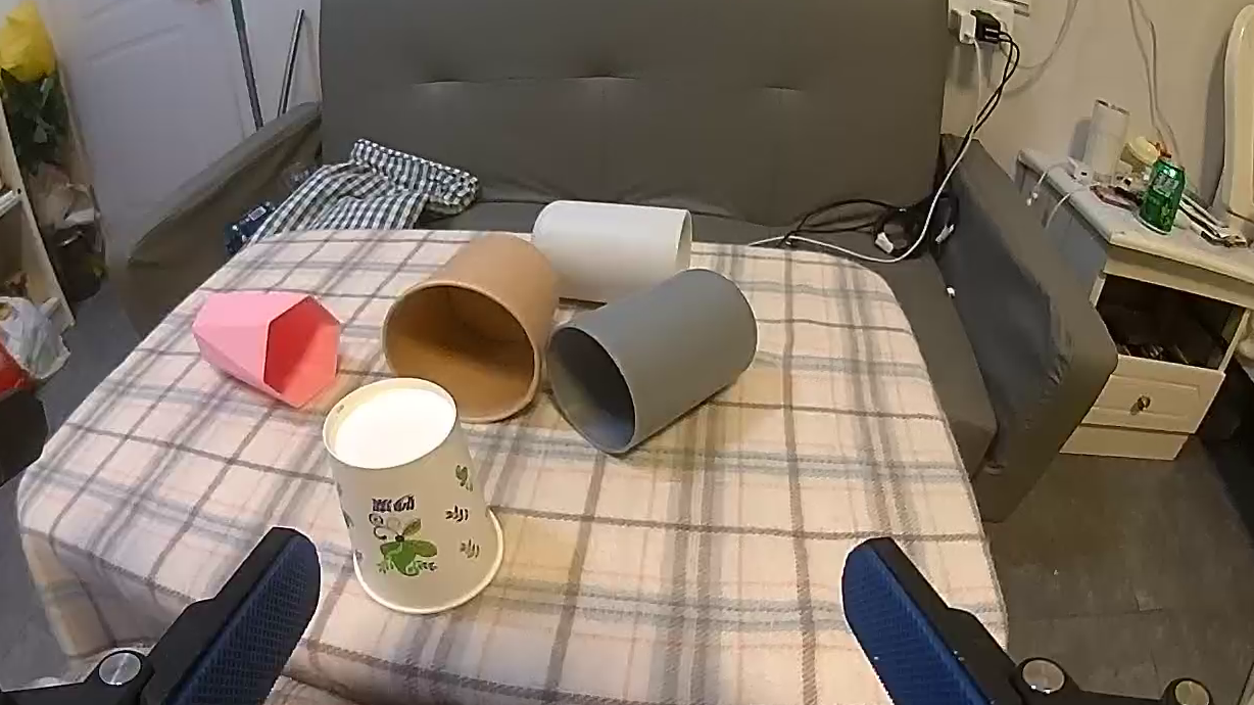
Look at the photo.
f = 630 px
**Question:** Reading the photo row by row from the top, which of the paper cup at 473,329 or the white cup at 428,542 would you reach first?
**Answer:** the paper cup

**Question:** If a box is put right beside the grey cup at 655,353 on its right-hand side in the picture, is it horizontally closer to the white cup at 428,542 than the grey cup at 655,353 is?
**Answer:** no

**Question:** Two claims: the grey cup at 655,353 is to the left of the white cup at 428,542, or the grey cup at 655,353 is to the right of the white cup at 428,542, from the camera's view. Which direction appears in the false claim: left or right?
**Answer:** left

